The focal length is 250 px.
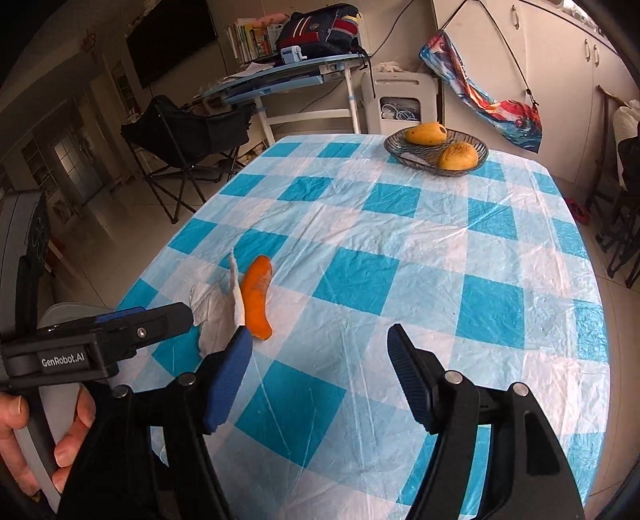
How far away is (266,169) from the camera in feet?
1.164

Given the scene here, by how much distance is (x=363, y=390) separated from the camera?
13.3cm

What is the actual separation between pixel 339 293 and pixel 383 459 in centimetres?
12.1

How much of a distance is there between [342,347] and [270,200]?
0.208 metres

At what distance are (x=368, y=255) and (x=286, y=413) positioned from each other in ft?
0.448

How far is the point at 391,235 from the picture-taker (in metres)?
0.212

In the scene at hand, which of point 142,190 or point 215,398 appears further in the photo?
point 142,190

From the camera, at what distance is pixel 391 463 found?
99 mm

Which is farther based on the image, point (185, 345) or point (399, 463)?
point (185, 345)

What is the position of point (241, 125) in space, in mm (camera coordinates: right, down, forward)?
(-346, -633, 914)

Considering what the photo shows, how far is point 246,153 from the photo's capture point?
151.2cm

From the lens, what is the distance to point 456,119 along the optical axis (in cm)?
83.4

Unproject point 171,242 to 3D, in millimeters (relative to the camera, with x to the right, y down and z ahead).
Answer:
(-195, -34, 281)

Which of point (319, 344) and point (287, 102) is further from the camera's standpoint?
point (287, 102)

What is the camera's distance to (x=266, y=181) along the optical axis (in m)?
0.330

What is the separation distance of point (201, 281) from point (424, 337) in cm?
20.1

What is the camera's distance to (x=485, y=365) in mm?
121
